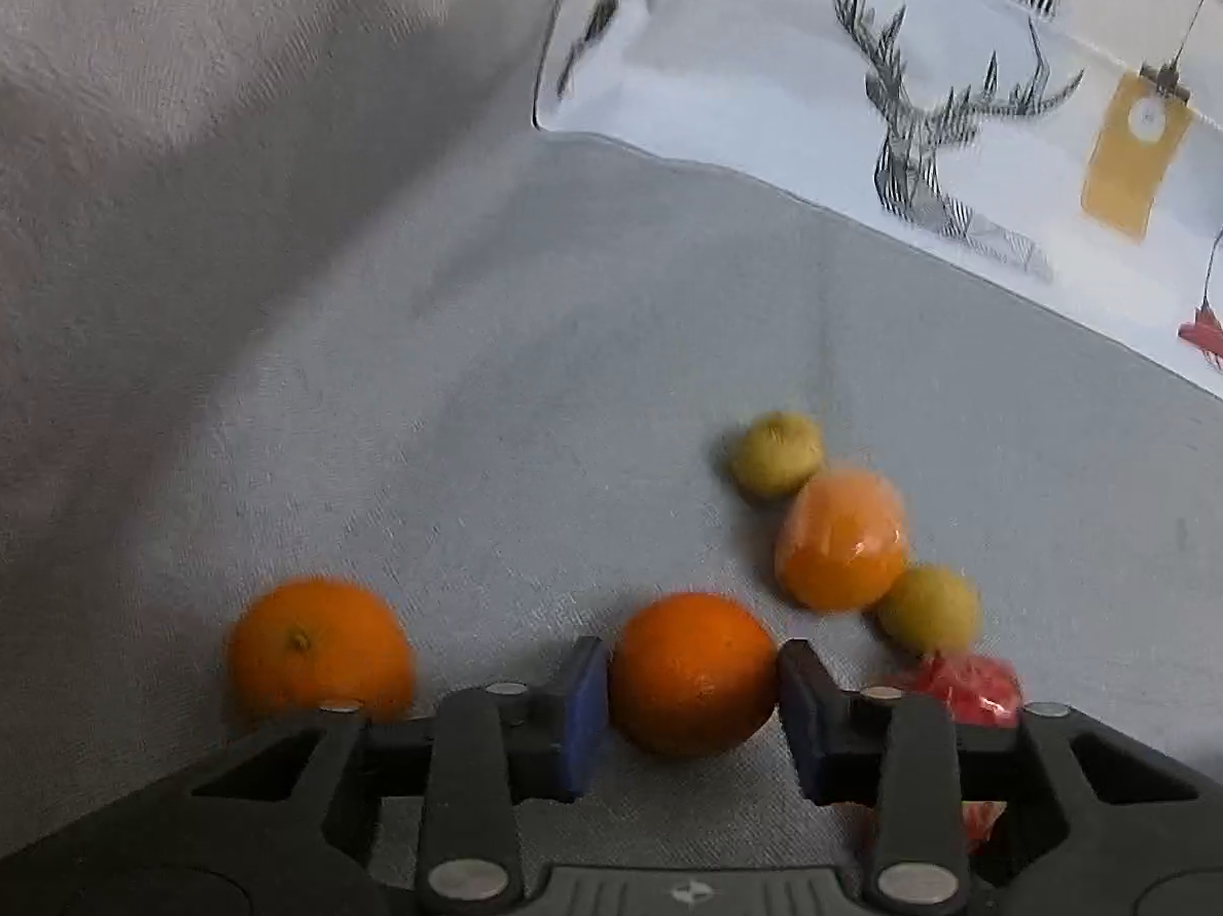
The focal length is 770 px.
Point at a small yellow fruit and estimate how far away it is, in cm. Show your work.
Location: (774, 456)
Edge pixels: (742, 489), (812, 419)
Size in pixels = √((812 - 742)² + (489 - 419)²) = 99 px
True size ≈ 2.9 cm
Distance from the camera = focal length × true size / size in pixels = 770 × 2.9 / 99 = 22.6 cm
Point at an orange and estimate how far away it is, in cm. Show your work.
Location: (694, 665)
Edge pixels: (693, 592), (693, 756)
Size in pixels = 756 - 592 = 164 px
True size ≈ 3.2 cm
Distance from the camera = focal length × true size / size in pixels = 770 × 3.2 / 164 = 15.0 cm
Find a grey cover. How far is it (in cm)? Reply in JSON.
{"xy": [259, 289], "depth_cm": 14.6}
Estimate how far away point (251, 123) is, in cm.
9.9
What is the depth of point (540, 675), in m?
0.169
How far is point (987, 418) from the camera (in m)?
0.297
